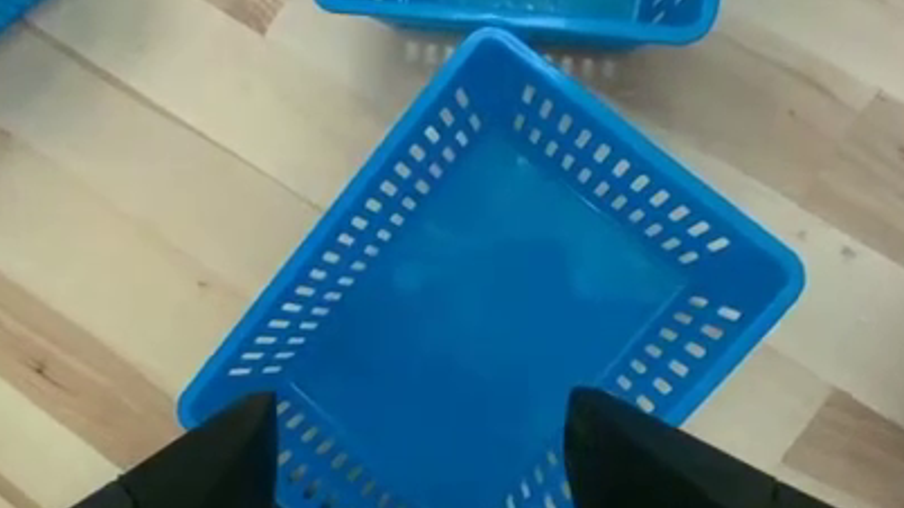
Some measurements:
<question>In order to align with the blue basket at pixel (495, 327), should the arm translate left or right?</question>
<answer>Right.</answer>
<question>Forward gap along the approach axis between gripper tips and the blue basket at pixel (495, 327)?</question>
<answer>Roughly 14.8 centimeters ahead of the tips.</answer>
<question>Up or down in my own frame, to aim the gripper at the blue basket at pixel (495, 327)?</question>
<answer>You'd move down.</answer>
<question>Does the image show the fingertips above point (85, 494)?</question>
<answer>Yes.</answer>
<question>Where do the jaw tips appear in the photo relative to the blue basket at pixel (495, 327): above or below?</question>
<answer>The jaw tips appear below the blue basket at pixel (495, 327) in the photo.</answer>
